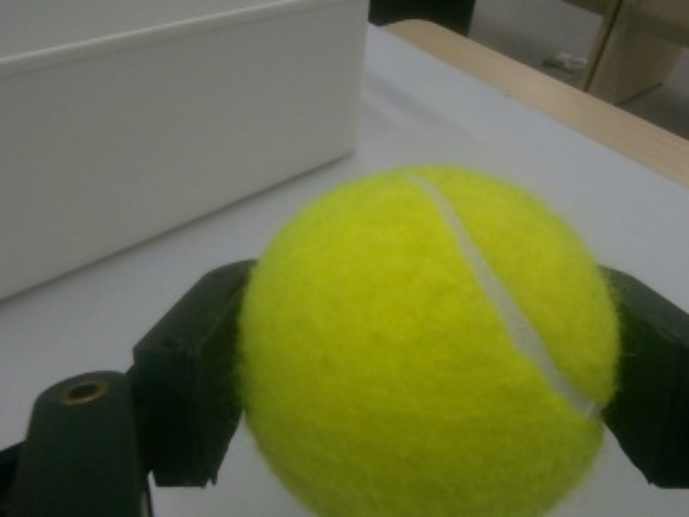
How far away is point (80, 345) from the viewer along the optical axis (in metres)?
0.193

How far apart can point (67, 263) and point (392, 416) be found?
0.195 m

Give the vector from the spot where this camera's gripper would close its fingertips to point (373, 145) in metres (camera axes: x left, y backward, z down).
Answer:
(-0.003, -0.177, -0.076)

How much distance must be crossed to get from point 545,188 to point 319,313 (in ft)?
0.768

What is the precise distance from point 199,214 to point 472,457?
0.201 m

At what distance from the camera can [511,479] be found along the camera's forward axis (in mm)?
64

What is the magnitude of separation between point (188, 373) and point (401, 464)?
0.104 ft

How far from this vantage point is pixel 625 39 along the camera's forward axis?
1.402m

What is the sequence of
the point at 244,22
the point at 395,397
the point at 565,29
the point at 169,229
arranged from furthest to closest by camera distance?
the point at 565,29
the point at 169,229
the point at 244,22
the point at 395,397

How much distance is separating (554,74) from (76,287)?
6.493 feet

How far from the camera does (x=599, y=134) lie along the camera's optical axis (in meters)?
0.343

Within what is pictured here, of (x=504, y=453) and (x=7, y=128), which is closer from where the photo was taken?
(x=504, y=453)

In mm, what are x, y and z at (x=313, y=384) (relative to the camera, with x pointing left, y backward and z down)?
(4, -66, 18)

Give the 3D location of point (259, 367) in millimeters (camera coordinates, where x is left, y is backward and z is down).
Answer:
(13, -73, 17)

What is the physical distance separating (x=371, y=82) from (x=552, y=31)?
218.8 cm

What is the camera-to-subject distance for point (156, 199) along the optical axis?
21.5 centimetres

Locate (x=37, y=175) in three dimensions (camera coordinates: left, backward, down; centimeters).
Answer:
(11.3, -17.8, -3.1)

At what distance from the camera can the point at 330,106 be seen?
0.241 m

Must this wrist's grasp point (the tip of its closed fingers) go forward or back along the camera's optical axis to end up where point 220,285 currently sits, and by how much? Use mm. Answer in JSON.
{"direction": "back", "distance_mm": 28}

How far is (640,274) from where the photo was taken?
0.217 metres

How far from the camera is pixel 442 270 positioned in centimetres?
6.3

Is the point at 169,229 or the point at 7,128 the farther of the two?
the point at 169,229

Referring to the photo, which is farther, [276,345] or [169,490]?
[169,490]

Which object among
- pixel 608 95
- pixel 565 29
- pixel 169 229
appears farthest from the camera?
pixel 565 29

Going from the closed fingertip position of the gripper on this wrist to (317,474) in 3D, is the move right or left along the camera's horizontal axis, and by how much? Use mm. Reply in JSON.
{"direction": "left", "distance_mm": 19}

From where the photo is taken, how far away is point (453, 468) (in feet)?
0.205

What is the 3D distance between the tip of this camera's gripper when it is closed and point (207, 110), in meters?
0.135
